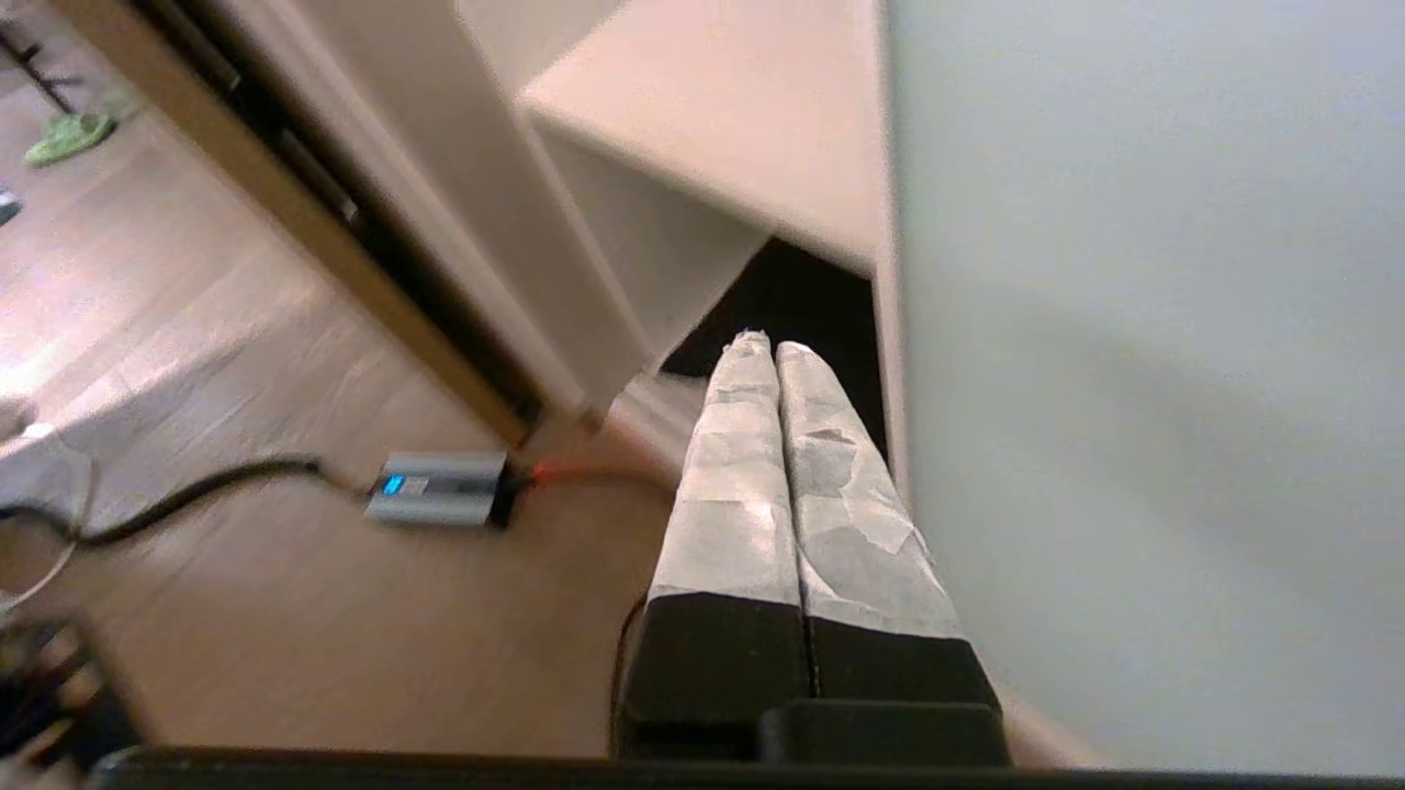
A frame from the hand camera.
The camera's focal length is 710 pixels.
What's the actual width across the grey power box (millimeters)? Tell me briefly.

Somewhere near 117mm.

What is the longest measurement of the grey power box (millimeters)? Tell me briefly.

233mm, roughly.

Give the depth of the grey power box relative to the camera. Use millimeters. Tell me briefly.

Depth: 1080mm.

